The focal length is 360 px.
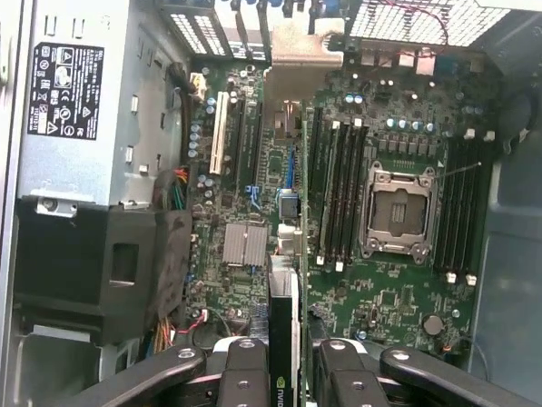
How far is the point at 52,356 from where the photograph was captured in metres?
0.290

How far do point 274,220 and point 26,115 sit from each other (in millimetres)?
237

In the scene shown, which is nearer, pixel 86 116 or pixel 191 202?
pixel 86 116

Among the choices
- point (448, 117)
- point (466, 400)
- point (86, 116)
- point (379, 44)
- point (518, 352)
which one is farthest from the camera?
point (448, 117)

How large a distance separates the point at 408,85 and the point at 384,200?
0.122 meters

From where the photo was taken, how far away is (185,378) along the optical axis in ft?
0.297

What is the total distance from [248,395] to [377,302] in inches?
13.13

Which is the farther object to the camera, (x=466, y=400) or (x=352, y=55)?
(x=352, y=55)

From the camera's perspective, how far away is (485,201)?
1.223 feet

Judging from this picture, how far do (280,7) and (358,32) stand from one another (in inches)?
3.65

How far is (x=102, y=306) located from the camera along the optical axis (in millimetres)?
249

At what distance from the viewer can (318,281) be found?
0.385 metres

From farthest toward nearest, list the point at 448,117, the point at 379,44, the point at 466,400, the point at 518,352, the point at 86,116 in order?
the point at 448,117
the point at 379,44
the point at 518,352
the point at 86,116
the point at 466,400

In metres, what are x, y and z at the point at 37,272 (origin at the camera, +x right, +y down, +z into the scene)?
(-0.165, 0.048, 0.249)

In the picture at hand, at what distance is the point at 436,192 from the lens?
14.74 inches

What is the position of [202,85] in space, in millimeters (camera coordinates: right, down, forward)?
(-71, -123, 374)

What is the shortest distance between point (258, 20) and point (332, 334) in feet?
1.034

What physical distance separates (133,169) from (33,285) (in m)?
0.108

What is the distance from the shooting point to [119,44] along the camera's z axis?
24.5cm

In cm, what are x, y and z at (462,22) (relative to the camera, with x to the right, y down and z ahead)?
(15.8, -14.9, 29.2)

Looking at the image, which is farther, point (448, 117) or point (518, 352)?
point (448, 117)

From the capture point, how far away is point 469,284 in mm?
361

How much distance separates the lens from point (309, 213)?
38.0 cm
